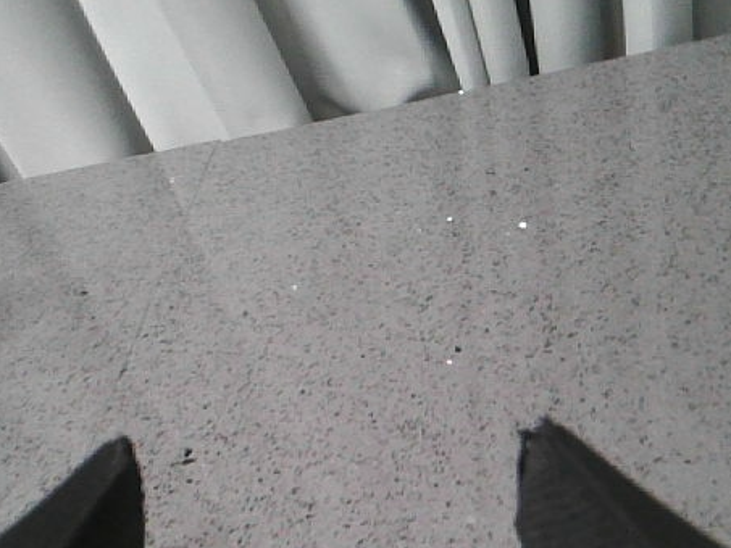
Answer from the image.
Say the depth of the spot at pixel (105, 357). Estimated at 43.2 cm.
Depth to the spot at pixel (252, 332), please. Its depth is about 41.4 cm.
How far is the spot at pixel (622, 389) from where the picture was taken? That's 32.6 cm.
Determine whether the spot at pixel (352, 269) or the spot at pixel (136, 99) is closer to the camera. It's the spot at pixel (352, 269).
